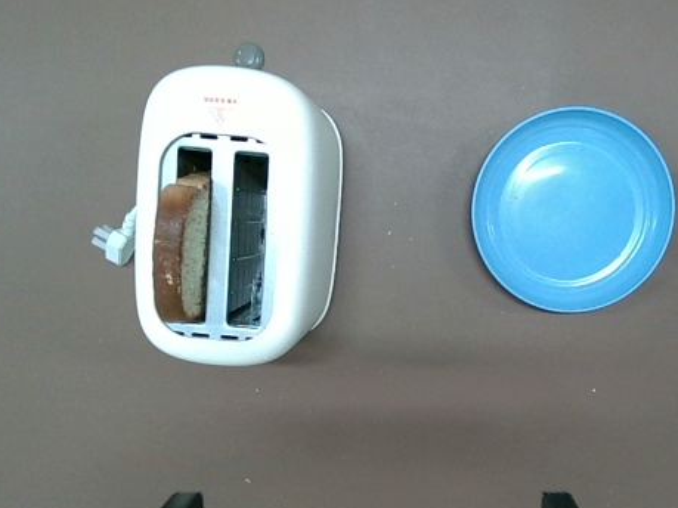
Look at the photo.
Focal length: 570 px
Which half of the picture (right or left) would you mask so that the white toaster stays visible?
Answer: right
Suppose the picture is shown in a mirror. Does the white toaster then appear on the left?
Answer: no
